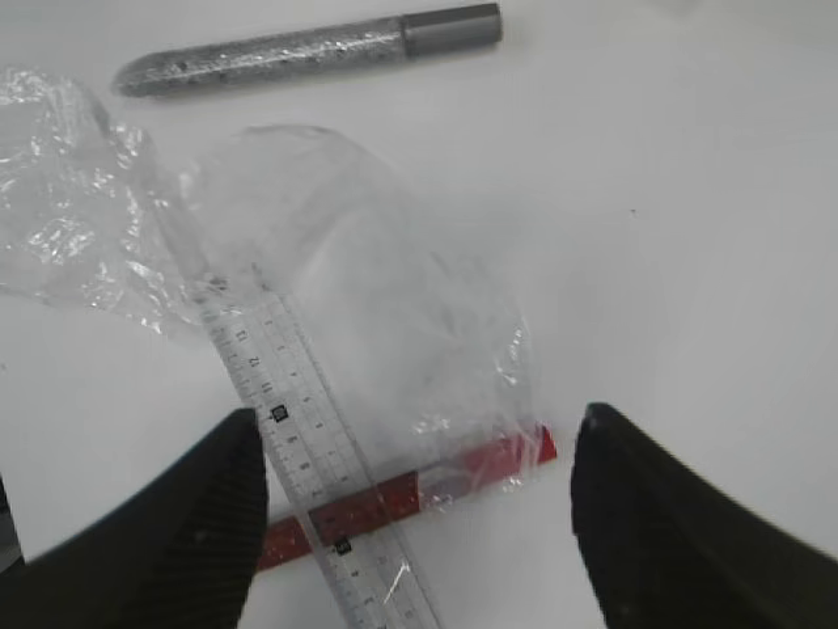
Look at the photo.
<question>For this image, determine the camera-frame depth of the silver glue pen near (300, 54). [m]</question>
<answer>roughly 0.214 metres</answer>
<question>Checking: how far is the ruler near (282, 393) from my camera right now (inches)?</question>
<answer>roughly 9.0 inches</answer>
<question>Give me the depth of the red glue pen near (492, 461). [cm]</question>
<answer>roughly 23.5 centimetres</answer>
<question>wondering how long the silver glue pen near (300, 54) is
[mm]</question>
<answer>roughly 137 millimetres</answer>
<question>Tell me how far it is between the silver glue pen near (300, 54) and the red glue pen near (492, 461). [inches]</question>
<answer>roughly 6.2 inches</answer>
